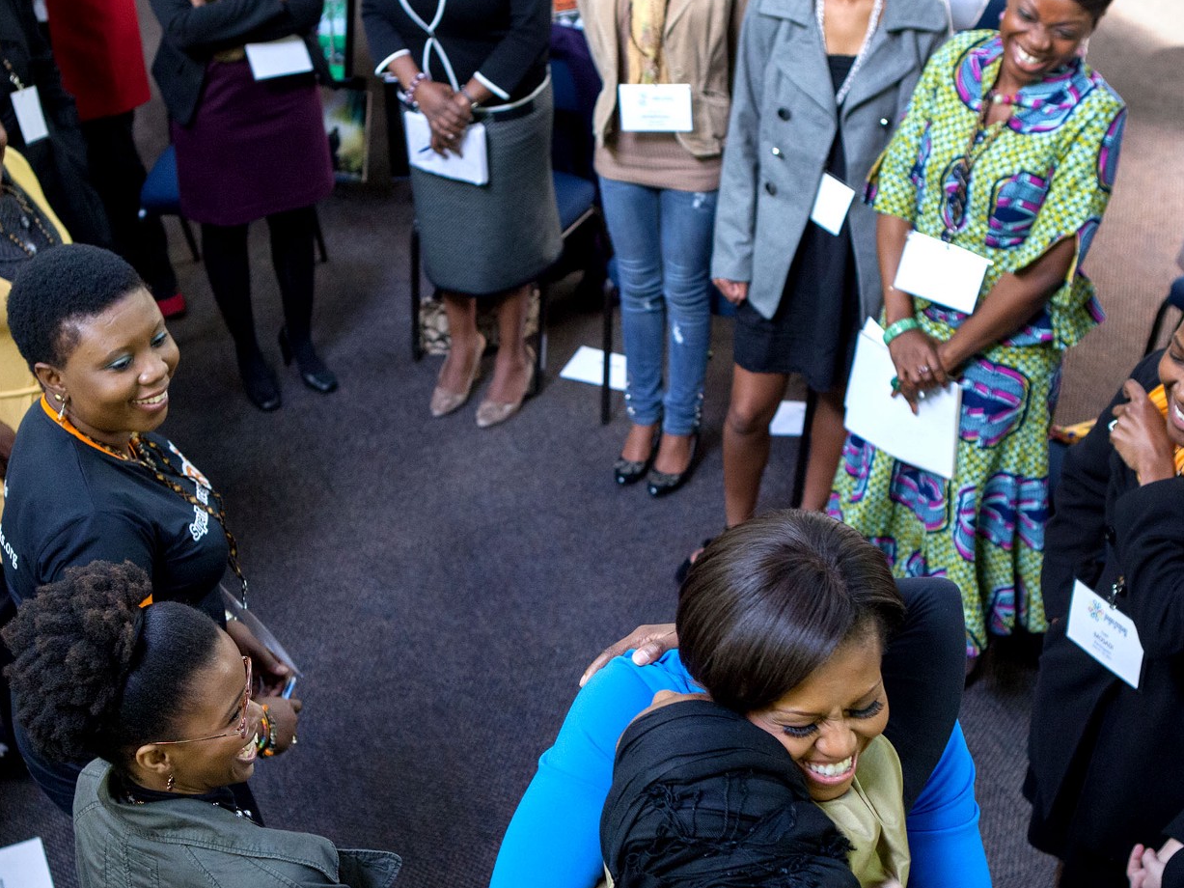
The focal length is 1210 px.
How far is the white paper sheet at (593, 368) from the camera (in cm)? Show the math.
Endpoints: (561, 369), (626, 384)
Real size: about 25.7 cm
Apparent size = sqrt((626 - 561)^2 + (384 - 369)^2) = 67 px
Distance = focal length * real size / apparent size = 1210 * 25.7 / 67 = 464.1 cm
